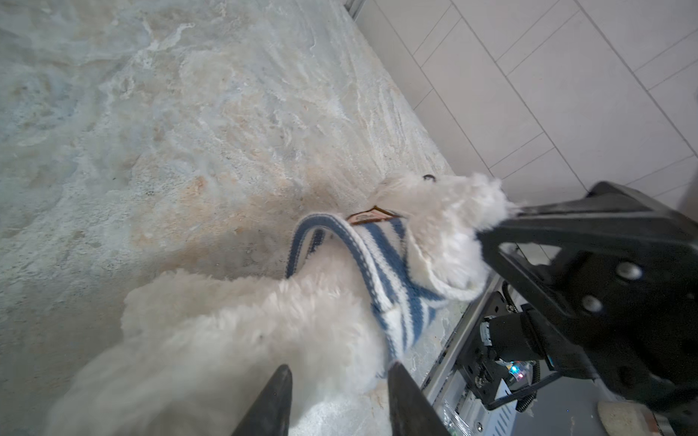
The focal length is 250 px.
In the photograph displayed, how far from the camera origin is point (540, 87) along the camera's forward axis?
0.543 meters

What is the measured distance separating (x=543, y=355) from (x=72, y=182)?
1.820 ft

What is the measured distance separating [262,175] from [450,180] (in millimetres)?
236

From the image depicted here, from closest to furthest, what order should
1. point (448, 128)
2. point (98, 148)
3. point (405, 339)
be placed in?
point (405, 339) < point (98, 148) < point (448, 128)

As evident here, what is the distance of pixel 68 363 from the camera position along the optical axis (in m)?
0.156

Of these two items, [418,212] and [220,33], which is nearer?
[418,212]

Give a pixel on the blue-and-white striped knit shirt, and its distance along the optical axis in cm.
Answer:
(384,258), 13.2 cm

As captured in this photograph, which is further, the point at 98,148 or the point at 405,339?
the point at 98,148

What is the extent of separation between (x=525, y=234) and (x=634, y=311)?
56 millimetres

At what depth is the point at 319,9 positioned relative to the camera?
0.604 m

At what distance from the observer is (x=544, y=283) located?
14.2cm

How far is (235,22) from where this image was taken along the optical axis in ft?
1.348

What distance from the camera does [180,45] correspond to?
1.080ft

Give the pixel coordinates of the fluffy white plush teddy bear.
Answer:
[225,335]

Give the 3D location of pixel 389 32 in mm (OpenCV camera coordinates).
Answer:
(104, -458, 699)

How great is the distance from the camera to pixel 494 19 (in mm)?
559

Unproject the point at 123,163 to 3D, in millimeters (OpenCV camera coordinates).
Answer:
(-211, -48, 230)

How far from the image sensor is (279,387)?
0.252ft

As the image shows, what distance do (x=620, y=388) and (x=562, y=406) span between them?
1.566ft
